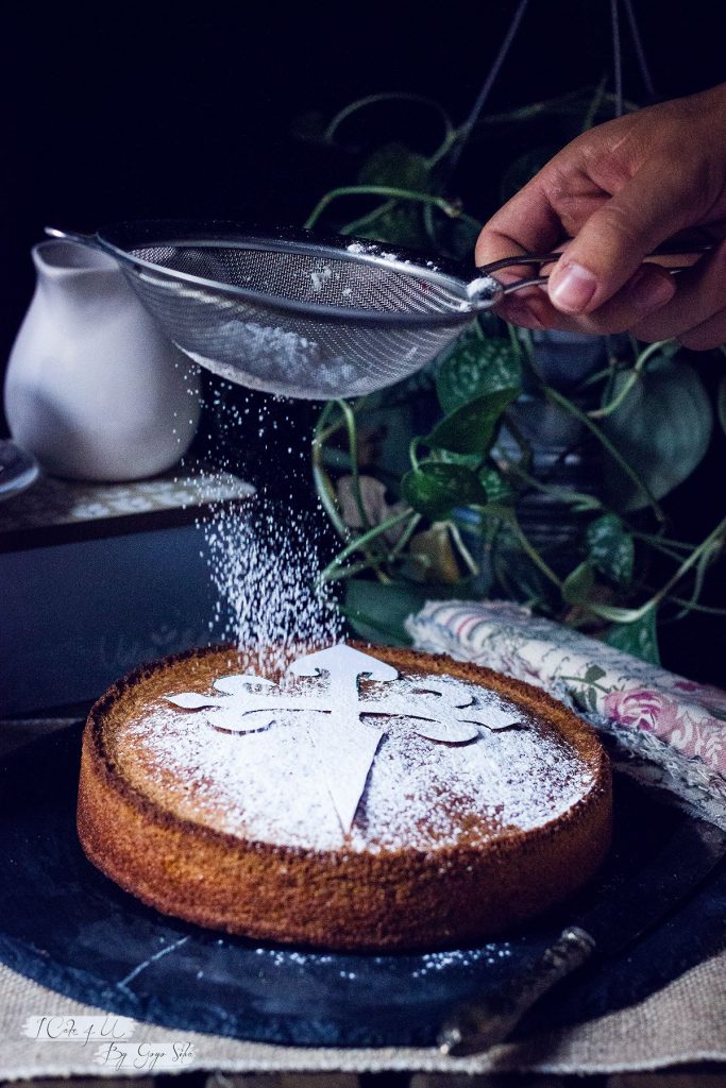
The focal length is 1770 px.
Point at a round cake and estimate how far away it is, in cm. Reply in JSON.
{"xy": [339, 796], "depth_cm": 64.5}
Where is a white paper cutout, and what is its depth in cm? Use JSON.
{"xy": [343, 715], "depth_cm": 70.2}
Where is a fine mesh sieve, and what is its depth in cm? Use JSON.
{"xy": [303, 303], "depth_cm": 67.5}
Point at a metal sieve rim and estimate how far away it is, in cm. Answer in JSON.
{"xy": [293, 242], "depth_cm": 76.1}
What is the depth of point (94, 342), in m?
0.855
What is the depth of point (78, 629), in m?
0.823
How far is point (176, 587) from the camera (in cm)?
85.1
